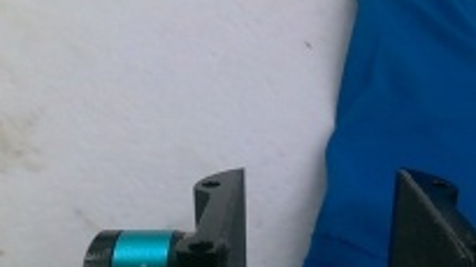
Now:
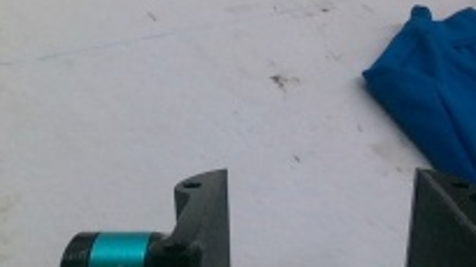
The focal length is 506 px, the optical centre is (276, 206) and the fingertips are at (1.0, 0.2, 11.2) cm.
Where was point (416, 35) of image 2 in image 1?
out of view
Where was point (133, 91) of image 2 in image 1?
out of view
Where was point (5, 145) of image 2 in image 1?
[19, 61]
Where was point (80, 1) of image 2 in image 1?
out of view
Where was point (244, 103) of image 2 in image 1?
out of view
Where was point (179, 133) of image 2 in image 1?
[188, 31]
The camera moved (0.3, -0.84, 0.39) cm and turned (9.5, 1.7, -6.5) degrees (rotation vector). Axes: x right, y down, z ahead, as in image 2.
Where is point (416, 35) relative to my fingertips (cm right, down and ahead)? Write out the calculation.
Match in image 1: out of view, so can't triangulate
Estimated depth ≈ 25.4 cm
Right of the camera = (x − centre x) × depth ÷ focal length = (416 − 276) × 25.4 ÷ 506 = 7.0 cm
Down from the camera = (y − centre y) × depth ÷ focal length = (35 − 206) × 25.4 ÷ 506 = -8.6 cm
From the fingertips = (right, down, depth) − fingertips = (7.0, -8.6, 25.4) − (1.0, 0.2, 11.2) = (6.0, -8.8, 14.2) cm
Between the fingers? no
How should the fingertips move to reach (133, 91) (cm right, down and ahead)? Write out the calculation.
Match in image 1: out of view, so can't triangulate
Estimated depth ≈ 17.5 cm
Right of the camera = (x − centre x) × depth ÷ focal length = (133 − 276) × 17.5 ÷ 506 = -4.9 cm
Down from the camera = (y − centre y) × depth ÷ focal length = (91 − 206) × 17.5 ÷ 506 = -4.0 cm
From the fingertips = (right, down, depth) − fingertips = (-4.9, -4.0, 17.5) − (1.0, 0.2, 11.2) = (-5.9, -4.2, 6.3) cm
Between the fingers? no
